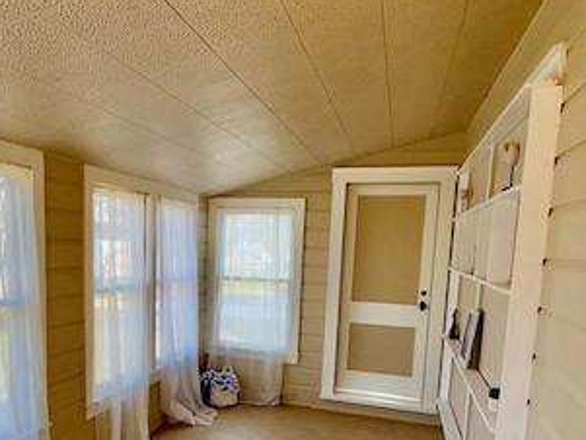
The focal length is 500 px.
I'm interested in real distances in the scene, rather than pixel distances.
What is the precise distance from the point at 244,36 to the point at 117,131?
3.15ft

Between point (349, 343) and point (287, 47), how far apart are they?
3242mm

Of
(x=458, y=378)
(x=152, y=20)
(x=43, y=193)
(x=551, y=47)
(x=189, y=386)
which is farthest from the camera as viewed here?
(x=189, y=386)

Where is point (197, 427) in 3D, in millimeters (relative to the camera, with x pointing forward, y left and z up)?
(3881, 795, -1729)

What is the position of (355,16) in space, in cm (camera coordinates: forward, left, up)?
(188, -18, 65)

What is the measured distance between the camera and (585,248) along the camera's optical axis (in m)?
1.42

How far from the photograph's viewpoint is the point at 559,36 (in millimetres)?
1909

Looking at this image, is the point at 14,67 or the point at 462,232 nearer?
the point at 14,67

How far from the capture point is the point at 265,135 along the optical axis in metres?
3.16

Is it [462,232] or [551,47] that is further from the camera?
[462,232]

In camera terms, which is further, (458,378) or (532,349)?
(458,378)

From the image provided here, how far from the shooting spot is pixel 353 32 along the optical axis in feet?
6.56

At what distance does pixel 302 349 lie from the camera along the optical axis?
15.2ft

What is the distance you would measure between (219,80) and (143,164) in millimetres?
1260

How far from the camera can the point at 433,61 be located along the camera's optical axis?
8.39 feet

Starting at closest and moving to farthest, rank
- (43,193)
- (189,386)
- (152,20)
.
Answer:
(152,20)
(43,193)
(189,386)

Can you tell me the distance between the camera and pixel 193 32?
1685 mm

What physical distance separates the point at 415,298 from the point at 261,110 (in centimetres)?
255

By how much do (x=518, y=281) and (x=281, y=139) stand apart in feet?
6.33

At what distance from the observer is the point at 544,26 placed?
2.11 m

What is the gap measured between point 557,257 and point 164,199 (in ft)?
9.18

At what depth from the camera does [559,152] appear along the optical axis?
1.72 metres

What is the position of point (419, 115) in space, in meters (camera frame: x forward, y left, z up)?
(3.61, -0.78, 0.63)
